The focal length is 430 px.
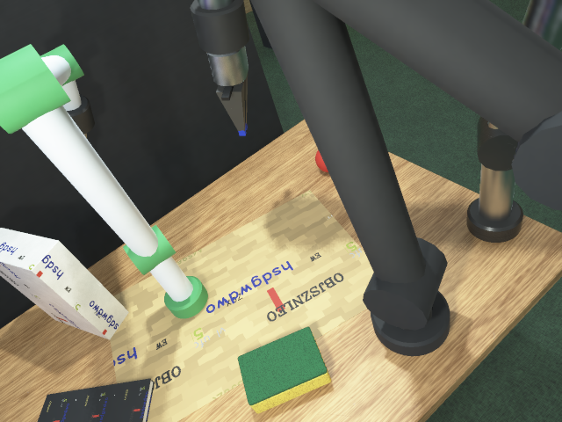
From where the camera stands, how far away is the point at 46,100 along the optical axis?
14.42 inches

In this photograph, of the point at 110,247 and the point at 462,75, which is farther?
the point at 110,247

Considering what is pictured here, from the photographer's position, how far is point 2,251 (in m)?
0.667

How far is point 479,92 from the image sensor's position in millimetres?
298

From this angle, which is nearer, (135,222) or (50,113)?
(50,113)

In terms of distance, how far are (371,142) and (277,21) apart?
139mm

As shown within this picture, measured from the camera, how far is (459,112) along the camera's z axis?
77.97 inches

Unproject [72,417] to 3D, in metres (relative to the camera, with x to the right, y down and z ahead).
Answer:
(-0.321, 0.317, 0.656)

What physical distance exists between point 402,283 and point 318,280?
23.0cm

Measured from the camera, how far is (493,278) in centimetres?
63.9

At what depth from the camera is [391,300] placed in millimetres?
518

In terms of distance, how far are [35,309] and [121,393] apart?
0.335 meters

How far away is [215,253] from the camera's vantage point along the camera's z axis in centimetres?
83.4

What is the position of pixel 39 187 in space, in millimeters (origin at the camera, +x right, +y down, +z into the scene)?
(-547, -53, 963)

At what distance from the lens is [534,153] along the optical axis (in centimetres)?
30.0

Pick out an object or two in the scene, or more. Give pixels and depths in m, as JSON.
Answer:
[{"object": "box", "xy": [58, 283], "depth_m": 0.655}, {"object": "sponge", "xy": [283, 370], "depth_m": 0.589}]

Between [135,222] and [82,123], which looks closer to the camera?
[135,222]

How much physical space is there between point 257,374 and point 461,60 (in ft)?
1.565
